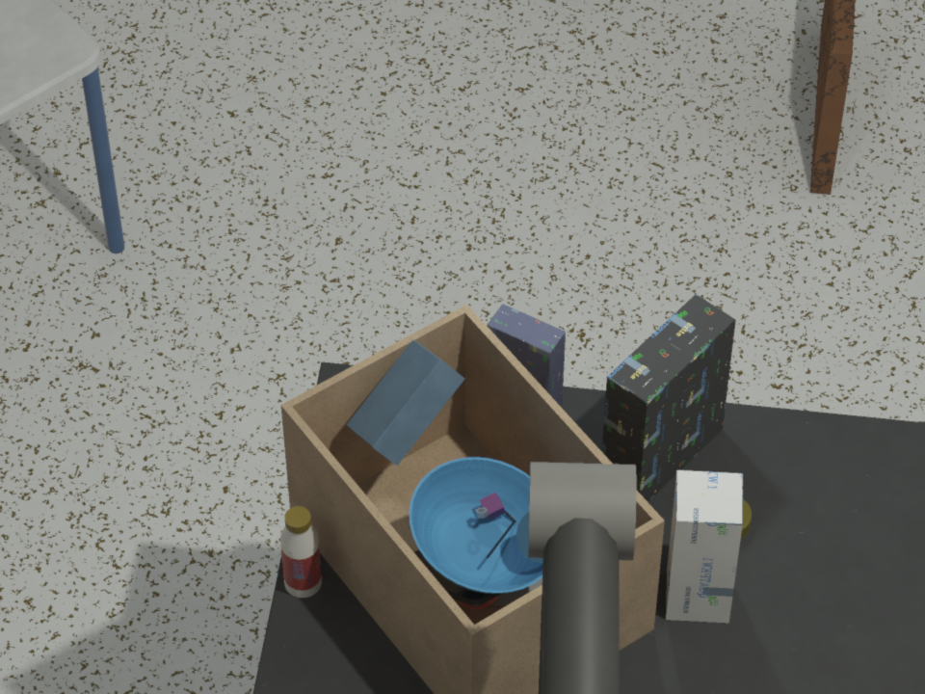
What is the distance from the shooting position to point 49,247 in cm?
456.1

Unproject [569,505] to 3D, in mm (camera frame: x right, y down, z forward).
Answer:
(102, 150, 2584)

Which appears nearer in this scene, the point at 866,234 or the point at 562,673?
the point at 562,673

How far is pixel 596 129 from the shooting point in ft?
15.515

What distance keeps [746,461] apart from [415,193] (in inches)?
56.21

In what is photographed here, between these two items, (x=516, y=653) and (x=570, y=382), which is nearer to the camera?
(x=516, y=653)

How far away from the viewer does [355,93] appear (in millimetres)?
4785

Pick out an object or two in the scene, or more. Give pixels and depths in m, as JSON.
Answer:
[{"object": "box", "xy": [670, 395], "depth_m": 3.163}]

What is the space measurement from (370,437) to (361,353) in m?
1.304

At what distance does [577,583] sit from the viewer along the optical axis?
8.340 ft

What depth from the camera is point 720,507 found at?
3.044m

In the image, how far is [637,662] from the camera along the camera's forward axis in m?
3.154

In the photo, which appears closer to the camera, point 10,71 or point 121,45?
point 10,71

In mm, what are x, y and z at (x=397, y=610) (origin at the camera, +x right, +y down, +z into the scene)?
(-74, 300, 3099)

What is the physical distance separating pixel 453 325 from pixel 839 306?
142.5 cm

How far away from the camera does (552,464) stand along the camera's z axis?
2.618 m

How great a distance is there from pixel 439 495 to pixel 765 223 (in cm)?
160.2

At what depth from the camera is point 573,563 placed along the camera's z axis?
8.383 ft
